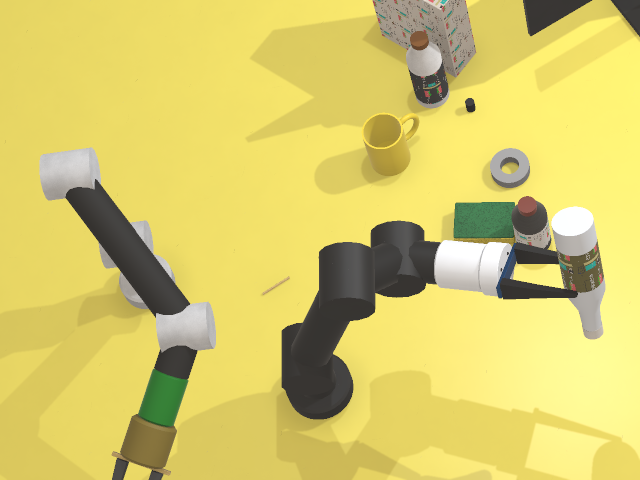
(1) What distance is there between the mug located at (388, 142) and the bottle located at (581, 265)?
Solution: 0.69 m
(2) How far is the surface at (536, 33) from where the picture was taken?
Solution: 3.74 m
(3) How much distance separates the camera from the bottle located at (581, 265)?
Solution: 3.09 m
